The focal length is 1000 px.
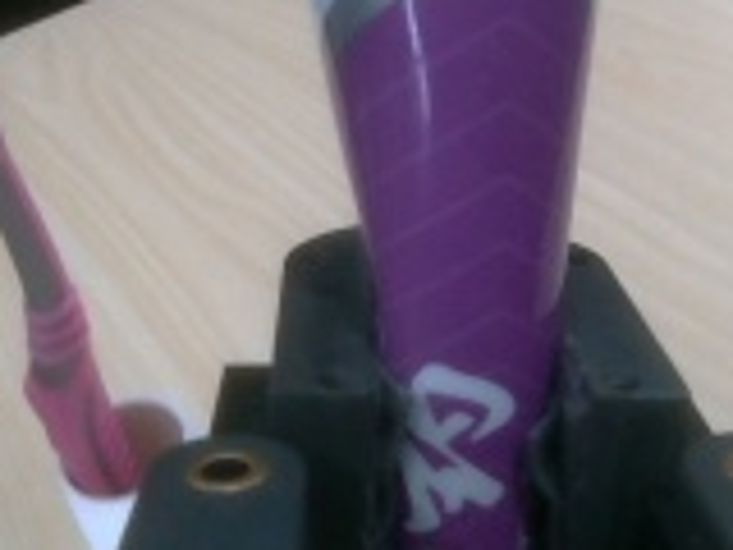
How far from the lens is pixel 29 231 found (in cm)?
13.3

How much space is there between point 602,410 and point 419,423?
0.047 feet

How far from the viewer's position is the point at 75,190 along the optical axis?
1.252 feet

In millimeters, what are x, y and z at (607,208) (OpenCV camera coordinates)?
(79, -22, 331)

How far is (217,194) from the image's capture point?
36.7 cm

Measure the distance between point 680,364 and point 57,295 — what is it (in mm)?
192

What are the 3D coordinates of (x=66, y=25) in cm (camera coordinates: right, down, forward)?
(-14.9, -12.4, 48.7)

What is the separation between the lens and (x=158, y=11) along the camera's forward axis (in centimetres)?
48.3

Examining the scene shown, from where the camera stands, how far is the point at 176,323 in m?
0.320

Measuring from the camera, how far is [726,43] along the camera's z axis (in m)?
0.394

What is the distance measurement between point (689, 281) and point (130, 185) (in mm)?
206

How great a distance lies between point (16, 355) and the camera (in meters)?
0.320

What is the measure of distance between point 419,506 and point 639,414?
0.75 inches

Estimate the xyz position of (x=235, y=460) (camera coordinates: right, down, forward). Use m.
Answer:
(-0.009, 0.013, 0.070)

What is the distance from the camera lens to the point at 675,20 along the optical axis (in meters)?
0.410

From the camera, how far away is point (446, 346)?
0.076 metres

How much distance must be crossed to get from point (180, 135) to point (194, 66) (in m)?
0.053

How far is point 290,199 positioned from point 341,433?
11.43 inches
